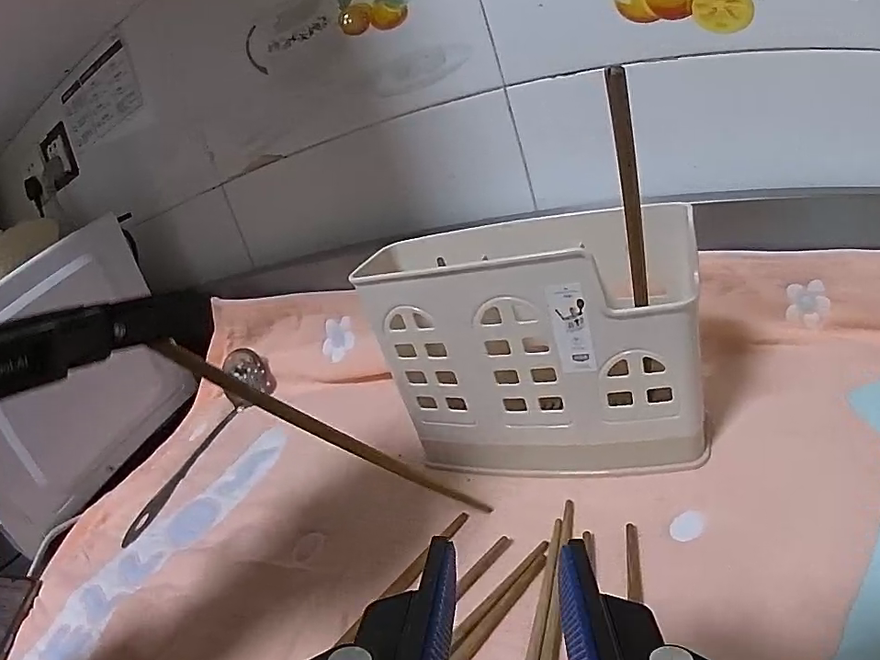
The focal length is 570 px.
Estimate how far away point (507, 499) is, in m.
0.344
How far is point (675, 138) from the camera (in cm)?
37.2
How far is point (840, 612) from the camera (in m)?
0.216
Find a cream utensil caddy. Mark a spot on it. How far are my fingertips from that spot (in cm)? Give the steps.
Where the fingertips would meet: pixel (504, 570), depth ≈ 12.9 cm
Cream utensil caddy: pixel (539, 359), depth ≈ 30.6 cm
Ahead = object depth - fingertip depth = 30.6 - 12.9 = 17.7 cm
Right of the fingertips ≈ 2.0 cm
Down from the fingertips ≈ -6.6 cm
Total distance = √(ahead² + right² + down²) = √(17.7² + 2.0² + (-6.6)²) = 19.0 cm
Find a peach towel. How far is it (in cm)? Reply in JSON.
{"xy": [824, 433], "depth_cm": 31.3}
